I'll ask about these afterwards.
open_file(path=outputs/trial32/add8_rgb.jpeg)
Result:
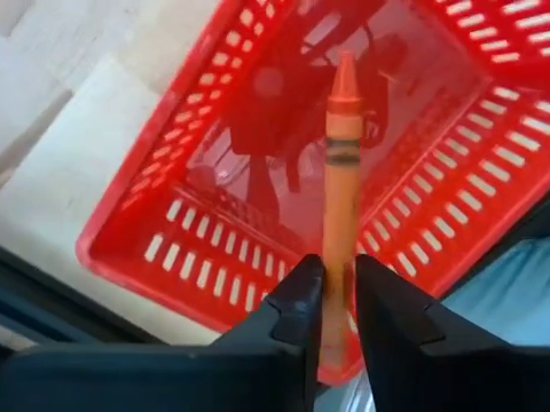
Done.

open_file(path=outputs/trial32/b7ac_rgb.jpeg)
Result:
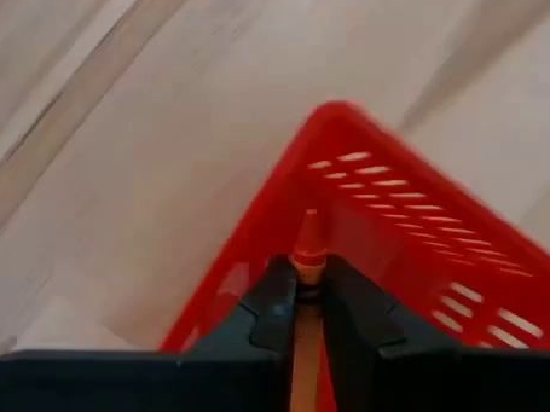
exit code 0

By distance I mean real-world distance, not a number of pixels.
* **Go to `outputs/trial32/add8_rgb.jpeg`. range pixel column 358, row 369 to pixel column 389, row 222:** 66 mm
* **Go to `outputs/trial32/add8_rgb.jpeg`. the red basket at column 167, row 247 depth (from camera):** 147 mm
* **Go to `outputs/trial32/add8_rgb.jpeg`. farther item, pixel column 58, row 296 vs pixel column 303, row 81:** pixel column 58, row 296
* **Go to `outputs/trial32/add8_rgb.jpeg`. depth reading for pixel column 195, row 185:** 171 mm
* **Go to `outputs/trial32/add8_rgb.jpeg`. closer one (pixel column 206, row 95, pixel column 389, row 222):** pixel column 206, row 95
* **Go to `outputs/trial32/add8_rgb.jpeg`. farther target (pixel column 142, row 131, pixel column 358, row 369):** pixel column 358, row 369
